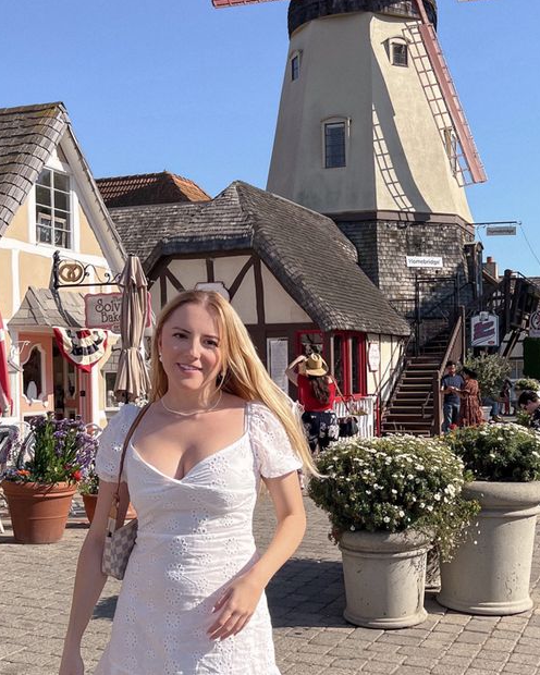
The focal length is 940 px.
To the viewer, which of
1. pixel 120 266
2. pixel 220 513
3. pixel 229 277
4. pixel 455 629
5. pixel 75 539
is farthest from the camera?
pixel 229 277

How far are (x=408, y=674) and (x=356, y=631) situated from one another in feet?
2.77

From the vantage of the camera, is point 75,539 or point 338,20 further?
point 338,20

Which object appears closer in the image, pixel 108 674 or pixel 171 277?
pixel 108 674

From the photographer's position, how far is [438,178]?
87.9 feet

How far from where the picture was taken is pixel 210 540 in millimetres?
2483

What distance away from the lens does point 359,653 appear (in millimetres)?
5583

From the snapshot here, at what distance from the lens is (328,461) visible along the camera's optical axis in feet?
20.7

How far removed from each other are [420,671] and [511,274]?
21882 mm

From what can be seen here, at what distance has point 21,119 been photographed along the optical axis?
1430cm

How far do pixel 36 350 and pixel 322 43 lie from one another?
51.1 feet

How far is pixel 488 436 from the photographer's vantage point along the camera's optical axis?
6824 mm

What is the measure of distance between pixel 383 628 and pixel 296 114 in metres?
22.9

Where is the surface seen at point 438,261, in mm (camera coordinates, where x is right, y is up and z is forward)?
(4635, 2086, 25763)

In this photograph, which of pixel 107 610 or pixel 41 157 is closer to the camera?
pixel 107 610

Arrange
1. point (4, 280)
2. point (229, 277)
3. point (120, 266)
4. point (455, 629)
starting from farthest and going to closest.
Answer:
point (229, 277)
point (120, 266)
point (4, 280)
point (455, 629)

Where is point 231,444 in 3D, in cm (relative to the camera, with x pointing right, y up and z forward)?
(-11, -29, 255)

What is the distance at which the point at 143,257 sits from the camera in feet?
68.0

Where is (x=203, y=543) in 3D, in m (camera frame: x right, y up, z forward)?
(-0.18, -0.54, 2.48)

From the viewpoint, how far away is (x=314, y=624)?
20.4 feet

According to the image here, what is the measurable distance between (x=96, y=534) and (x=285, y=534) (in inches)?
20.8

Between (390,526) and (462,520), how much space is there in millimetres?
595

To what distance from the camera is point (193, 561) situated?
8.10 ft
